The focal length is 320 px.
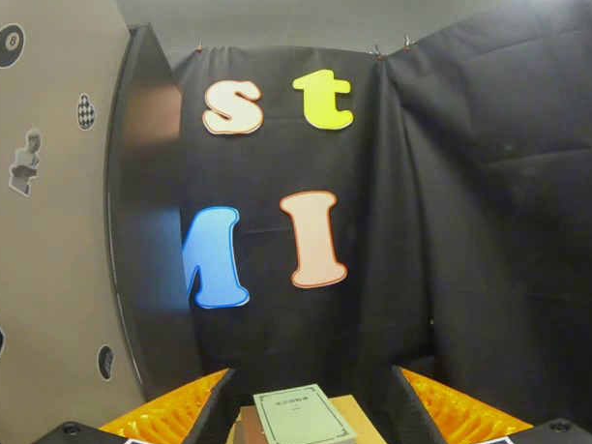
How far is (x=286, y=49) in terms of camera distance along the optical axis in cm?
96.1

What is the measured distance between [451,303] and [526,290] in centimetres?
22.9

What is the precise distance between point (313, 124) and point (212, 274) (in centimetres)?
58.2

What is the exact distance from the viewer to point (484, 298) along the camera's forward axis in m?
0.68

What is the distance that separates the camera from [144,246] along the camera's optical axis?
0.41 meters

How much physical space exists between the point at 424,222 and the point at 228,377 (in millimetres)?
839

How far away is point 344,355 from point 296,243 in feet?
1.35

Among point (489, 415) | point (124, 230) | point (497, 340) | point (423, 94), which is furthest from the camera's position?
point (423, 94)

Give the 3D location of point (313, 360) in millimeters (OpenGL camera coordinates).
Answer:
(48, -450, -808)

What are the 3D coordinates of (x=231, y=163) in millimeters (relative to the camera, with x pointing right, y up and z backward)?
(-180, 185, -840)

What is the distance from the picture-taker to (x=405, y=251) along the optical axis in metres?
0.86

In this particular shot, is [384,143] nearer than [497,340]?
No

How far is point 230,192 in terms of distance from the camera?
2.706ft

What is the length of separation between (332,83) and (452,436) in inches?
42.60

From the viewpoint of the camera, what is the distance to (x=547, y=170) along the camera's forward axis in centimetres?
54.2

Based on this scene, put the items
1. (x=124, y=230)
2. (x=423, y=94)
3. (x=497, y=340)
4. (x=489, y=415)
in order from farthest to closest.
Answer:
1. (x=423, y=94)
2. (x=497, y=340)
3. (x=124, y=230)
4. (x=489, y=415)

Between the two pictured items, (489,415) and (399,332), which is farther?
(399,332)

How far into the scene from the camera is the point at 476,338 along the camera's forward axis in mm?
677

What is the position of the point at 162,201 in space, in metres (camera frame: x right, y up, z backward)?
(-0.238, 0.045, -0.518)

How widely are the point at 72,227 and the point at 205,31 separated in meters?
1.11

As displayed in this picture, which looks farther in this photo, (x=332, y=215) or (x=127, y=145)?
(x=332, y=215)

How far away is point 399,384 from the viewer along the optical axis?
113 mm

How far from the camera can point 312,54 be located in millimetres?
972
